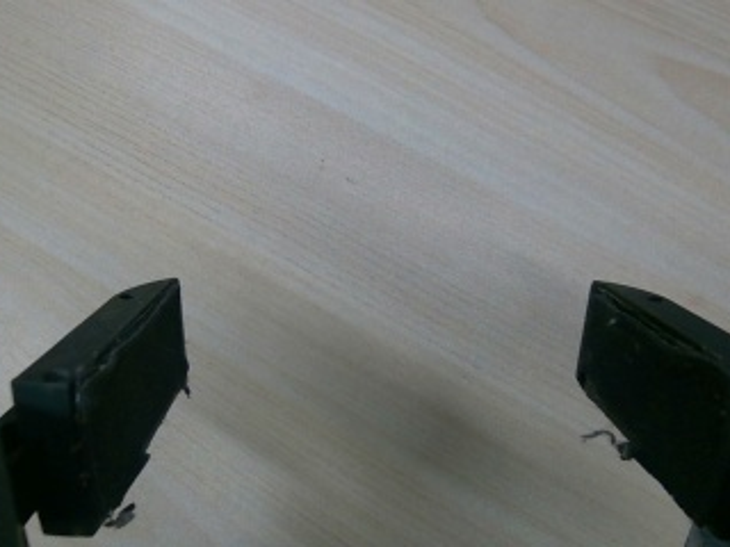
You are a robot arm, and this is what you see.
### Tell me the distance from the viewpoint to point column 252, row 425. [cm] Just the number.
13.0

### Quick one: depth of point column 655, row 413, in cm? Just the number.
7.7

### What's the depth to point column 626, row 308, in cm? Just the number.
8.4

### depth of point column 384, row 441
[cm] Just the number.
13.1

